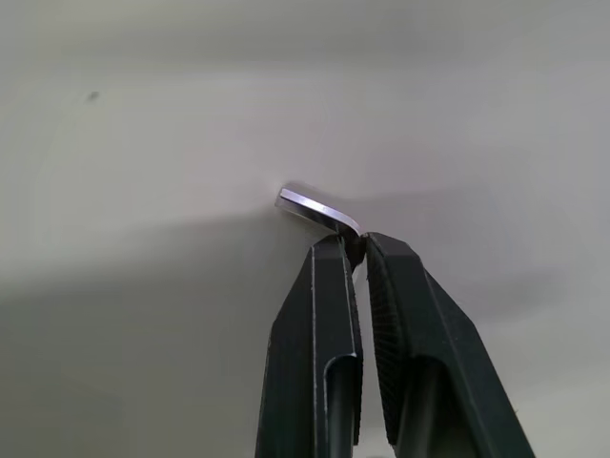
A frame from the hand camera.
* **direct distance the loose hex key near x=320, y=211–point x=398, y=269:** 38 millimetres.
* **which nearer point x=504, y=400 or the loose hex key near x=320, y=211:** Point x=504, y=400.
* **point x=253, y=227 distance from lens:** 104 millimetres.
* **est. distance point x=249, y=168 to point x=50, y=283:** 58 millimetres.
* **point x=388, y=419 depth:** 69 millimetres.
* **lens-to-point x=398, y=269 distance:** 74 millimetres.
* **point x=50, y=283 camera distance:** 93 millimetres.
